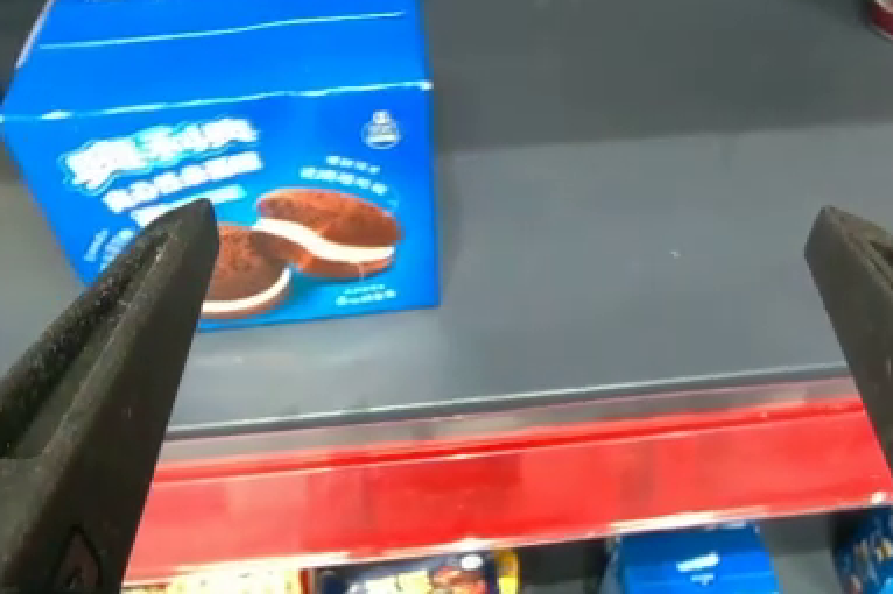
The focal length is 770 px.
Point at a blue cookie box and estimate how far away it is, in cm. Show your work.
Pixel: (243, 122)
Edges: (9, 151), (433, 126)
Size in the image = √((433 − 9)² + (151 − 126)²) = 425 px
True size ≈ 10.4 cm
Distance from the camera = focal length × true size / size in the image = 770 × 10.4 / 425 = 18.8 cm
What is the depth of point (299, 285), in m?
0.234
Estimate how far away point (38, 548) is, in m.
0.070
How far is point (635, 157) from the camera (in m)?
0.299
